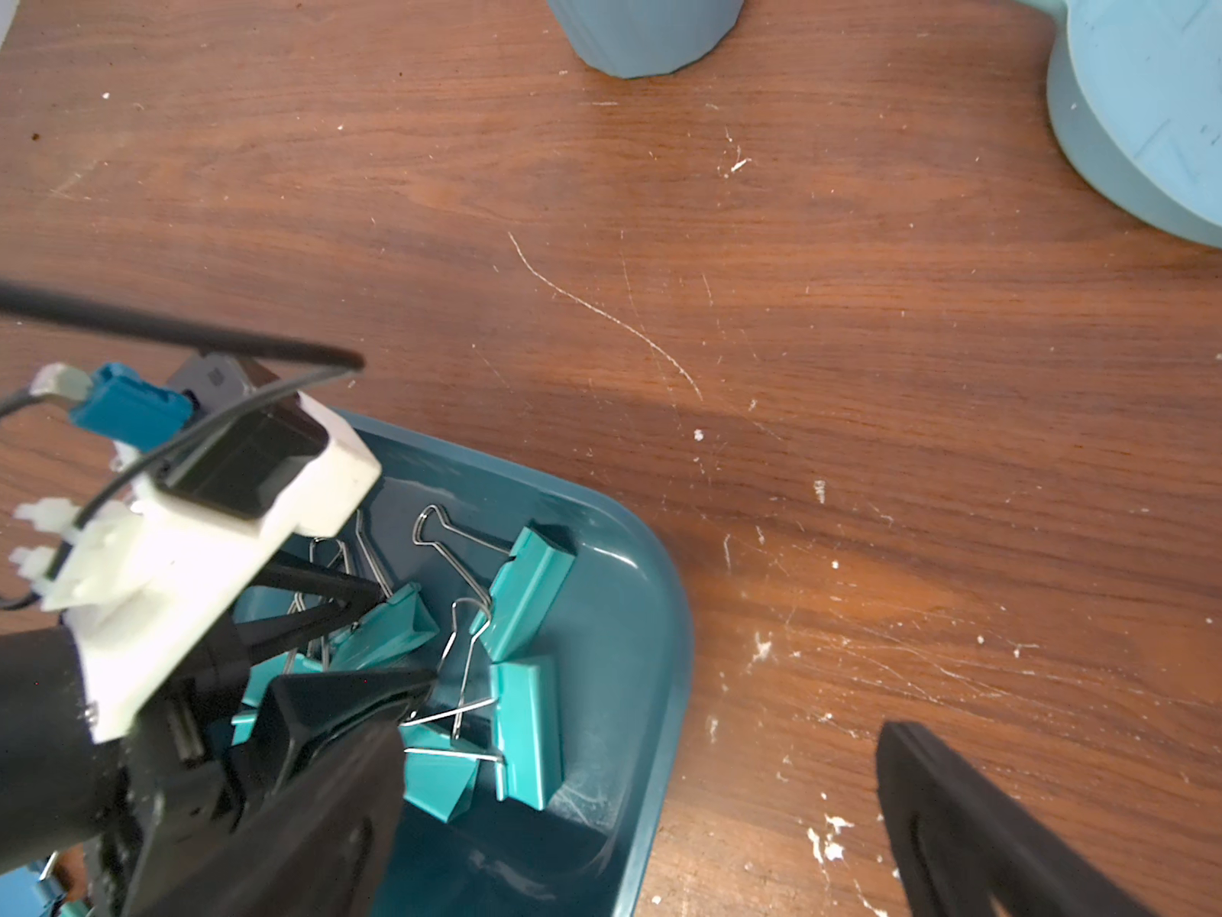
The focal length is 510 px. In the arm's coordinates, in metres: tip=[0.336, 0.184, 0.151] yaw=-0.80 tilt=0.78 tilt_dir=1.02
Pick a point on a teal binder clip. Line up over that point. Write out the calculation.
Teal binder clip: pixel (399, 625)
Spot straight below the gripper: (675, 705)
Gap right in the picture ≈ -0.135 m
Gap up in the picture ≈ 0.021 m
Picture right, in the arm's axes = (cos(yaw), sin(yaw)) = (cos(-0.80), sin(-0.80)) = (0.697, -0.717)
Picture up, in the arm's axes = (-sin(yaw), cos(yaw)) = (0.717, 0.697)
Move = gap right * picture right + gap up * picture up = -0.135 * (0.697, -0.717) + 0.021 * (0.717, 0.697) = (-0.079, 0.111) m
New position = tip + move = (0.336, 0.184) + (-0.079, 0.111) = (0.257, 0.295) m
Length of the move = sqrt((-0.079)^2 + 0.111^2) = 0.136 m
Lined up before moving (within 0.02 m)? 0.136 >= 0.02, so no
